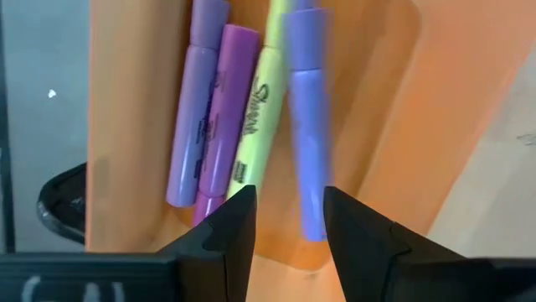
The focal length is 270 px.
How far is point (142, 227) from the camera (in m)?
0.151
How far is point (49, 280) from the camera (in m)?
0.035
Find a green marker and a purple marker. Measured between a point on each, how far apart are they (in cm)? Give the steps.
Green marker: pixel (269, 86), depth ≈ 13.0 cm
Purple marker: pixel (239, 53), depth ≈ 12.9 cm
Difference in the image plane ≈ 2.1 cm
Depth difference = 13.0 - 12.9 = 0.1 cm
Total distance = sqrt(difference in the image plane^2 + depth difference^2) = sqrt(2.1^2 + 0.1^2) = 2.1 cm
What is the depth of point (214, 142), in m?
0.145
